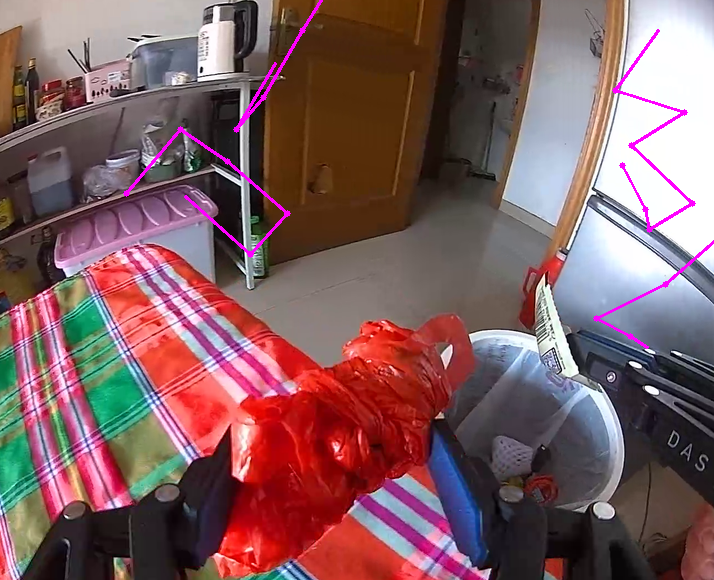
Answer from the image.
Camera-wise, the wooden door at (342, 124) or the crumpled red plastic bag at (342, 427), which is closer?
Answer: the crumpled red plastic bag
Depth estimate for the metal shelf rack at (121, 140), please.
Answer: 92.8 cm
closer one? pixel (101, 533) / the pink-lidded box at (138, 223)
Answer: pixel (101, 533)
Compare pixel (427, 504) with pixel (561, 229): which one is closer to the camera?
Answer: pixel (427, 504)
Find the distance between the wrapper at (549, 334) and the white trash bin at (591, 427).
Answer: 27.3 cm
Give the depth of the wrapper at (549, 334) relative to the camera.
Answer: 15.7 cm
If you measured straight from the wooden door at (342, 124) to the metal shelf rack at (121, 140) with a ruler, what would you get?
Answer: 81.6 cm
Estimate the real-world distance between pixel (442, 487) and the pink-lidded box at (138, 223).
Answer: 104.8 cm
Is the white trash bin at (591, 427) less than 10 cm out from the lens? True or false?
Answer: false
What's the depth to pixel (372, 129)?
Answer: 126.1 cm
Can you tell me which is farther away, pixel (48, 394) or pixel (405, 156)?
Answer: pixel (405, 156)
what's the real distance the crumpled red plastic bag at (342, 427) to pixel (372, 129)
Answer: 135.9 cm
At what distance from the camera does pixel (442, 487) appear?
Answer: 8.7 cm
